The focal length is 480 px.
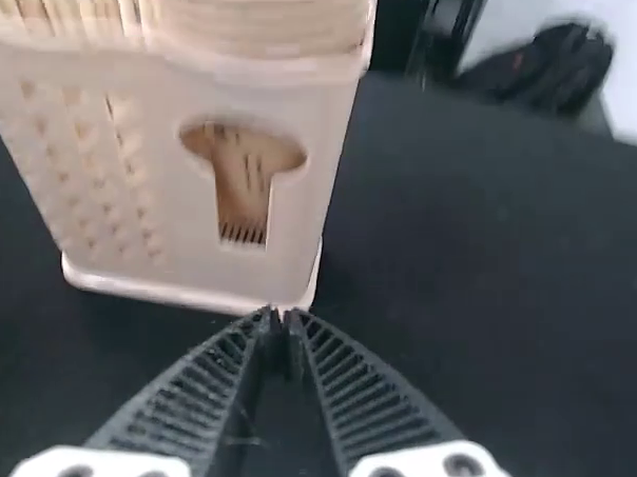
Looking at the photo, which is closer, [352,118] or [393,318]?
[393,318]

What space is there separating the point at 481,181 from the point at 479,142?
0.134 feet

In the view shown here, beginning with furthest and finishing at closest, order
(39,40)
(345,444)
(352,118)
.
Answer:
1. (352,118)
2. (39,40)
3. (345,444)

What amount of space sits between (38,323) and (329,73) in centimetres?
19.9

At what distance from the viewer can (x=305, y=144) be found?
0.173 metres

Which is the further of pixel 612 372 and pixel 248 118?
pixel 612 372

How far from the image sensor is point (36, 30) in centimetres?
14.7

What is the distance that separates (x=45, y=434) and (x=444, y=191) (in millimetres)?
264

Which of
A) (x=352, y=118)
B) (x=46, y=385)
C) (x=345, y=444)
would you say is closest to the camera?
(x=345, y=444)

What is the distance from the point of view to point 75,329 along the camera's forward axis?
24.5 cm

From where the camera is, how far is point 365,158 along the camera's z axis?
338 millimetres

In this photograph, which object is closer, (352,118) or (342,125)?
(342,125)

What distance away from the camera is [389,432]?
8.7 cm

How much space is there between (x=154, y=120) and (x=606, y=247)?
11.08 inches

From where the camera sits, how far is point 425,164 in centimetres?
33.9

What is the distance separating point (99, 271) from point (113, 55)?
0.146m

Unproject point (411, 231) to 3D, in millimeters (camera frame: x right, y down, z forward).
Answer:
(59, -5, 303)

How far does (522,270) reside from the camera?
29.2cm

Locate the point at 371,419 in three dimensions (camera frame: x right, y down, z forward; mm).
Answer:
(10, 34, 90)

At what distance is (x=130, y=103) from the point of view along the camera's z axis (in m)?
0.166

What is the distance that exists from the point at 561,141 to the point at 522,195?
0.074 m

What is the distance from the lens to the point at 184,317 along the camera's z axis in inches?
10.06

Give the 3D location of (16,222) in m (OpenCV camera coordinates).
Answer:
(-0.177, -0.009, 0.279)
